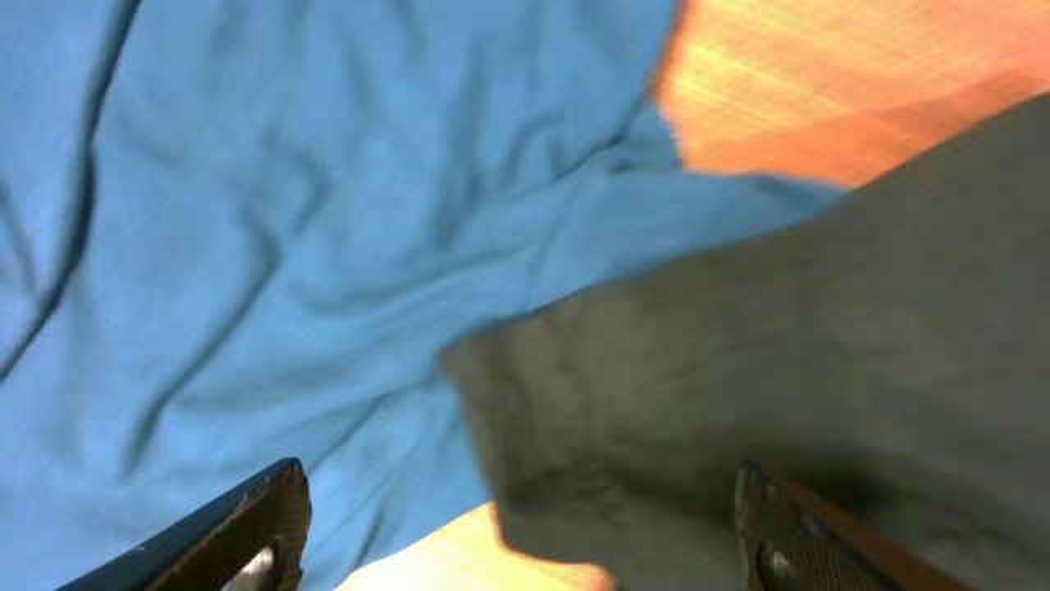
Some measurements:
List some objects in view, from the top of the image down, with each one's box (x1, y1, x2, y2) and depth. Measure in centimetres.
blue cloth: [0, 0, 840, 589]; 20.7 cm
dark gray cloth: [445, 95, 1050, 589]; 22.7 cm

